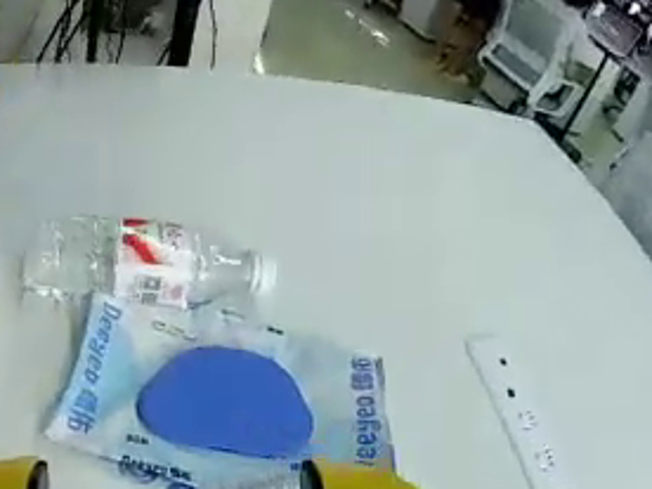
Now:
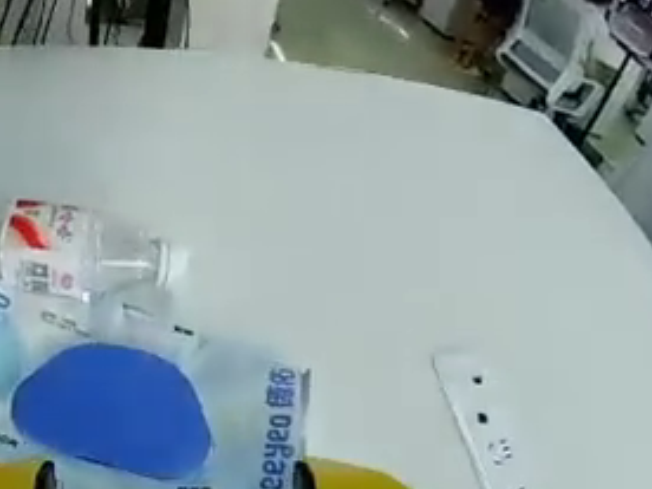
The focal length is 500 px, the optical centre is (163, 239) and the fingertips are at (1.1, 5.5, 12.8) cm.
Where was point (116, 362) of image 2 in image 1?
[224, 362]
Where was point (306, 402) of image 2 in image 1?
[383, 384]
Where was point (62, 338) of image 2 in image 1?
[173, 345]
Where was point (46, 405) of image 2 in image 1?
[168, 405]
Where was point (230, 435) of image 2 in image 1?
[327, 416]
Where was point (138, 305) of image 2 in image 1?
[234, 311]
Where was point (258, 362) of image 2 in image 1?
[340, 353]
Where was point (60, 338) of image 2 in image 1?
[172, 345]
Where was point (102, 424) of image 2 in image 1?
[221, 416]
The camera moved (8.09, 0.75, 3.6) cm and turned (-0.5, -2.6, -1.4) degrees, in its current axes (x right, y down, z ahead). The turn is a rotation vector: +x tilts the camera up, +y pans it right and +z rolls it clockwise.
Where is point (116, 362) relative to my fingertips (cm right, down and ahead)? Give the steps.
Same point in image 1: (224, 362)
Lens distortion: small
With the camera's turn undone = (224, 362) rotated by (0.5, 2.6, 1.4) degrees = (244, 360)
Shift in x = 244 − 116 = 128 px
Pixels from centre = 244 − 163 = 81 px
Depth = (focal length × move right − pixels from centre × move ahead) / shift = (500 × 8.09 − 81 × 3.6) / 128 = (4045 − 291.6) / 128 = 3753.4 / 128 = 29.3 cm
Right of the camera ≈ -2.8 cm
Down from the camera ≈ 7.4 cm
Offset = (right, down, depth) − fingertips = (-2.8, 7.4, 29.3) − (1.1, 5.5, 12.8) = (-3.9, 1.9, 16.5) cm
Between the fingers? no
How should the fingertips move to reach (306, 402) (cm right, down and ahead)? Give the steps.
Same point in image 1: (383, 384)
Lens distortion: too large to triangulate
Estimated depth ≈ 26.8 cm
Right of the camera ≈ 8.3 cm
Down from the camera ≈ 9.4 cm
Offset = (right, down, depth) − fingertips = (8.3, 9.4, 26.8) − (1.1, 5.5, 12.8) = (7.2, 3.9, 14.0) cm
Between the fingers? no
